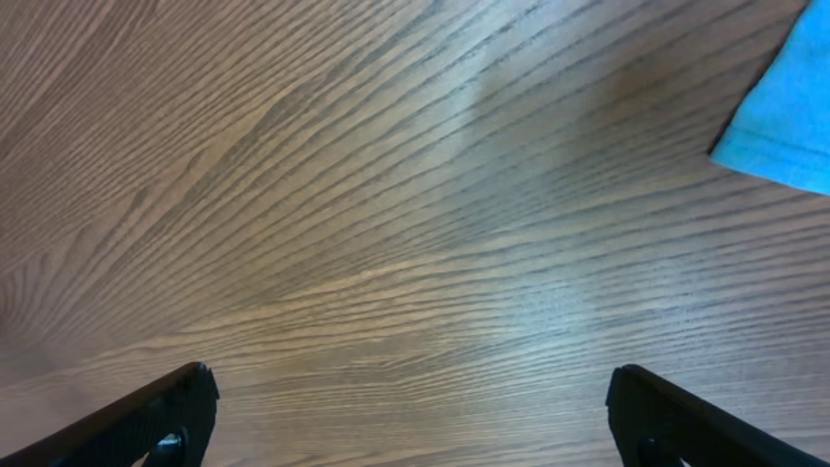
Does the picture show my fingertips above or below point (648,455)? above
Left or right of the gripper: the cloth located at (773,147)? right
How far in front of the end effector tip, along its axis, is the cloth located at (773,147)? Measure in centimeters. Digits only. 10.6
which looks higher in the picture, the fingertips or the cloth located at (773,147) the cloth located at (773,147)
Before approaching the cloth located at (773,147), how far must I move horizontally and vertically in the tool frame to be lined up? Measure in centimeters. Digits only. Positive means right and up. 15.4, 3.0
